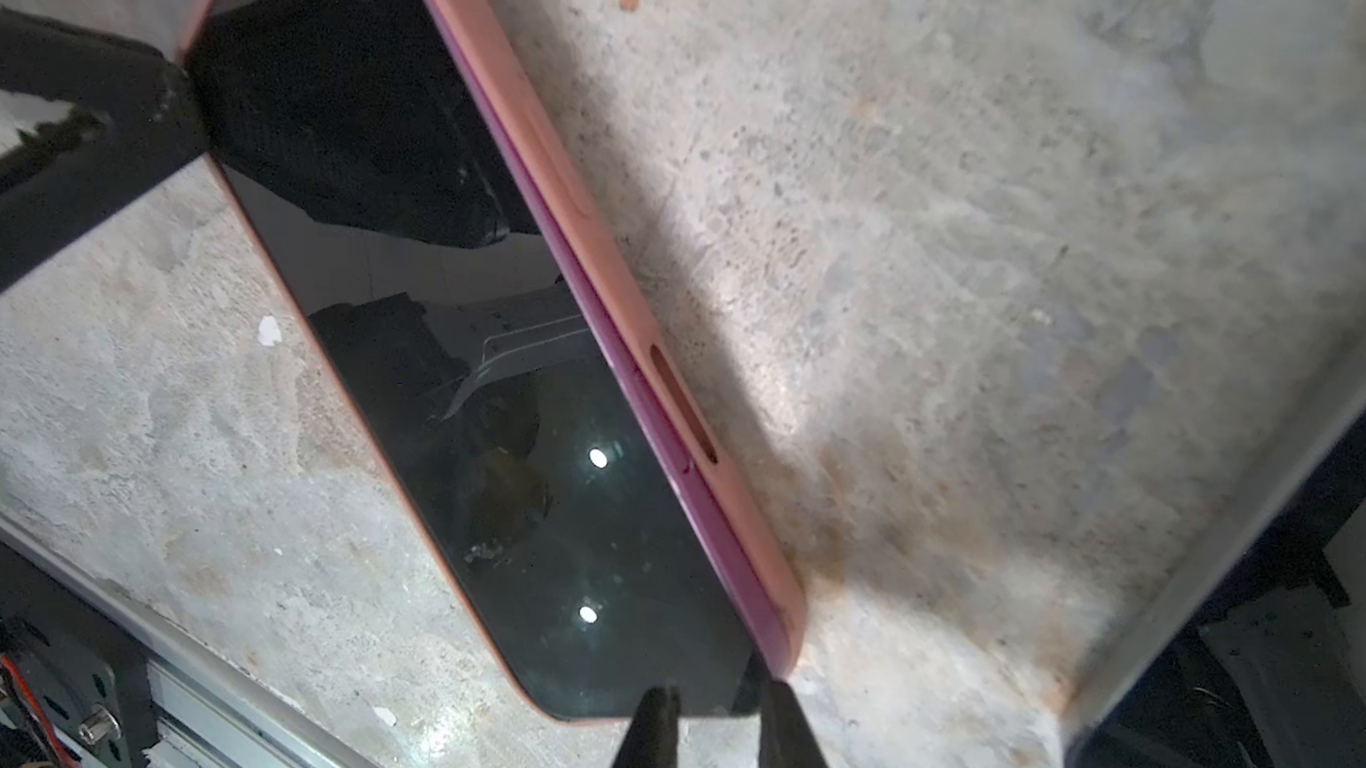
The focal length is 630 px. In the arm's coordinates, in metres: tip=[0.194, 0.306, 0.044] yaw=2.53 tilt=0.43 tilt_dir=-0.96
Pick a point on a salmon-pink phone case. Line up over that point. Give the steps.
Salmon-pink phone case: at (519, 79)
Going straight down, the gripper lands at: (738, 640)
Error right in the picture ≈ -0.040 m
Error up in the picture ≈ 0.087 m
Picture right, in the arm's axes = (cos(yaw), sin(yaw)) = (cos(2.53), sin(2.53)) = (-0.819, 0.574)
Picture up, in the arm's axes = (-sin(yaw), cos(yaw)) = (-0.574, -0.819)
Move = error right × picture right + error up × picture up = -0.040 × (-0.819, 0.574) + 0.087 × (-0.574, -0.819) = (-0.017, -0.094) m
Target = tip + move = (0.194, 0.306) + (-0.017, -0.094) = (0.177, 0.212) m
Length of the move = √((-0.017)² + (-0.094)²) = 0.096 m
Lined up to begin with (within 0.02 m)? 0.096 ≥ 0.02, so no
